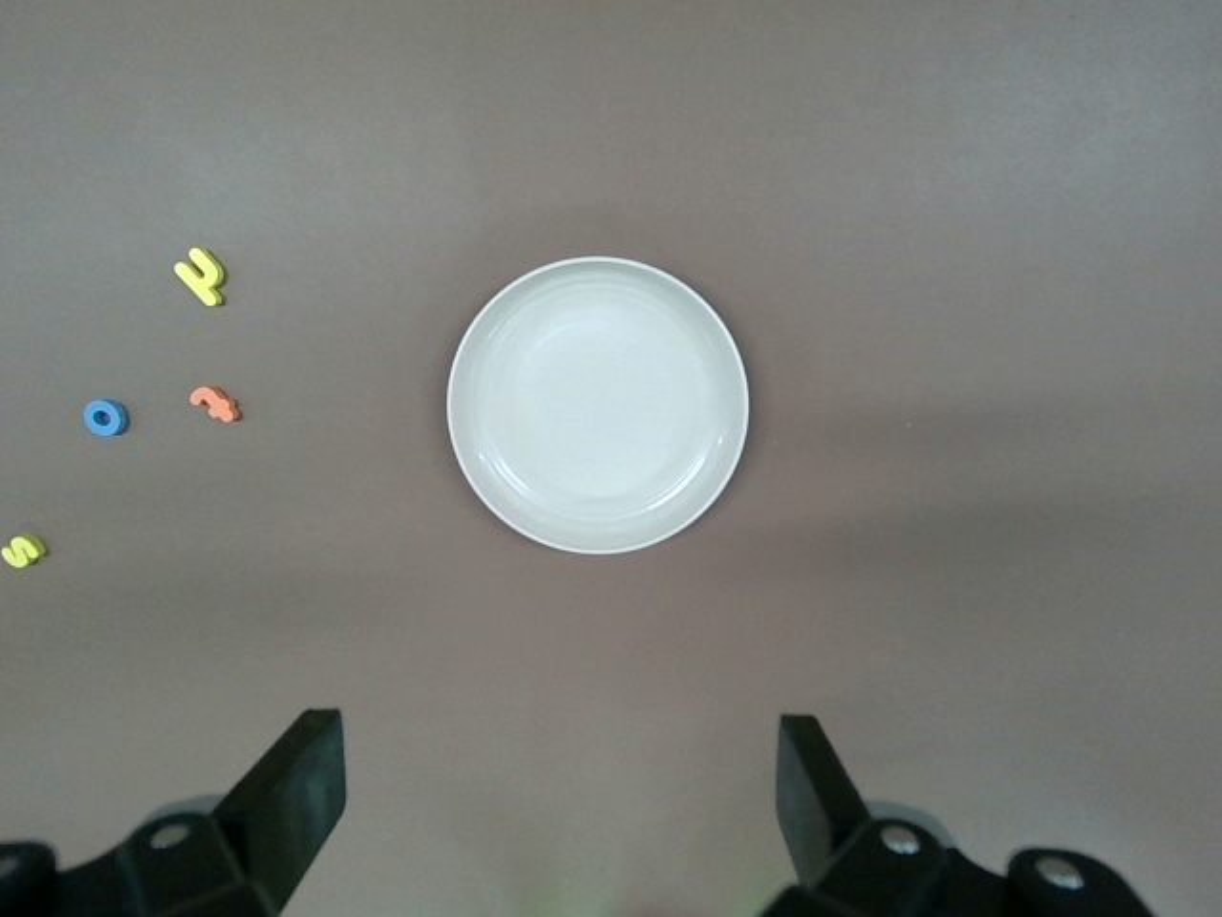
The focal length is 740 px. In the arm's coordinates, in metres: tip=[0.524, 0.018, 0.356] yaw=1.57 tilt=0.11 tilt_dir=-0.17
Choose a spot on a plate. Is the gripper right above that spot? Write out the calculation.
Plate: pixel (596, 405)
Spot straight below the gripper: (603, 433)
Offset right in the picture ≈ -0.005 m
Offset up in the picture ≈ 0.020 m
Picture right, in the arm's axes = (cos(yaw), sin(yaw)) = (cos(1.57), sin(1.57)) = (0.001, 1.000)
Picture up, in the arm's axes = (-sin(yaw), cos(yaw)) = (-1.000, 0.001)
Move = offset right × picture right + offset up × picture up = -0.005 × (0.001, 1.000) + 0.020 × (-1.000, 0.001) = (-0.020, -0.005) m
New position = tip + move = (0.524, 0.018) + (-0.020, -0.005) = (0.504, 0.013) m
Length of the move = √((-0.020)² + (-0.005)²) = 0.021 m
Lined up (within 0.02 m)? 0.021 ≥ 0.02, so no
